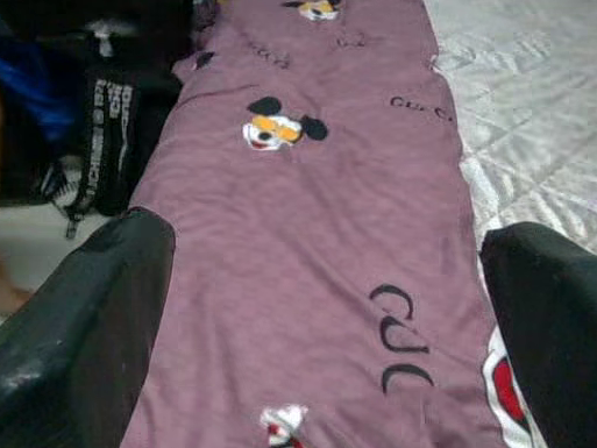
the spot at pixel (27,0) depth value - 943 mm
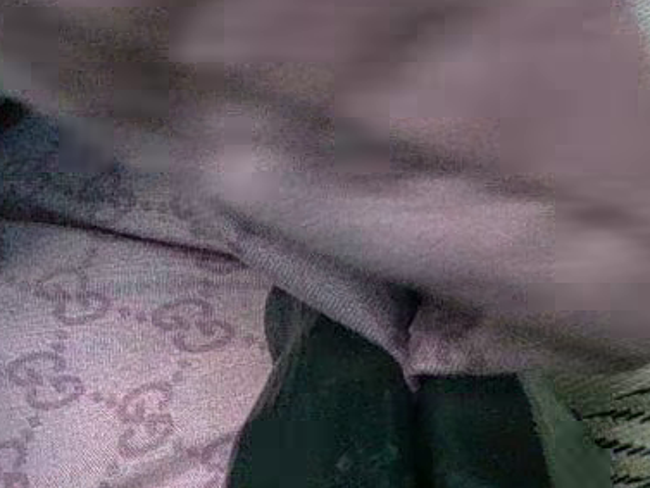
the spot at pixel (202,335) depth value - 101 mm
